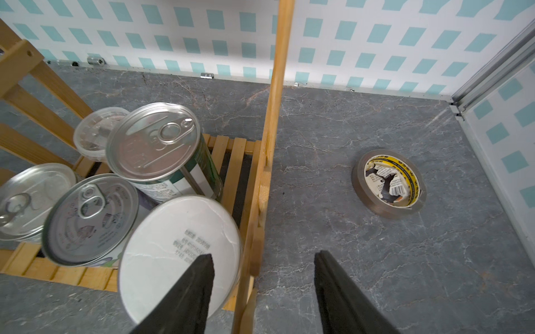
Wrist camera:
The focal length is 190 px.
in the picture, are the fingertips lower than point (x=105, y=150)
yes
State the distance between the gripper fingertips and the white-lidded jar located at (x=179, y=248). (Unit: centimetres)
~7.8 centimetres
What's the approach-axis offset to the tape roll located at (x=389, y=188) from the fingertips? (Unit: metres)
~0.184 metres
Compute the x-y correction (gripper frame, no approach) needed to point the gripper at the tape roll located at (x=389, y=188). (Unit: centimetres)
right 19.6 centimetres; down 7.7 centimetres
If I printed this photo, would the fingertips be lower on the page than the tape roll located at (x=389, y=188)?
yes
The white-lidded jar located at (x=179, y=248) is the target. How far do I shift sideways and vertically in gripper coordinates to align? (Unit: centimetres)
left 6.4 centimetres; down 2.9 centimetres
